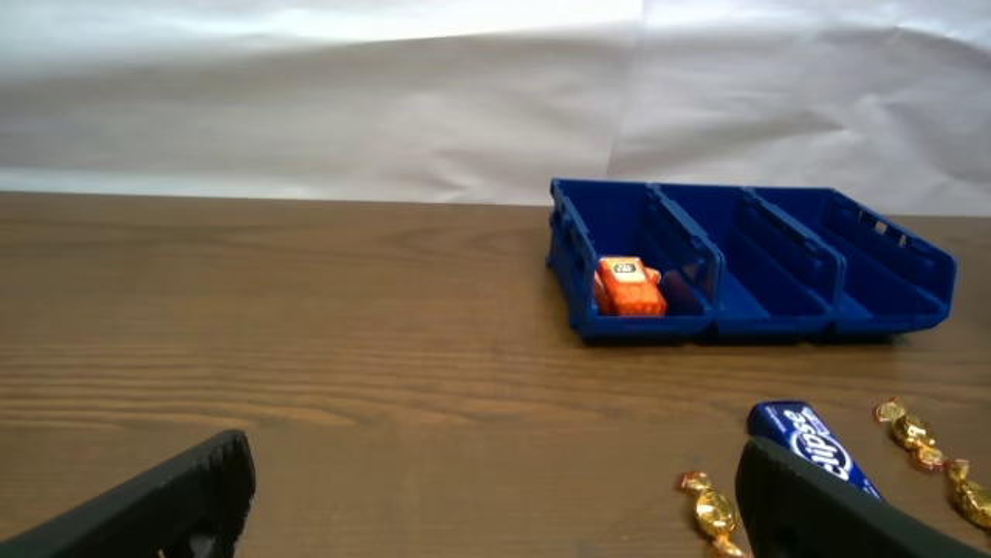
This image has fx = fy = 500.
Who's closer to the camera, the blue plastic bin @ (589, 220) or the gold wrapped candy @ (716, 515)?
the gold wrapped candy
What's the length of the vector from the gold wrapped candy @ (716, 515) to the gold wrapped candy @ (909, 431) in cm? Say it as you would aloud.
seventeen centimetres
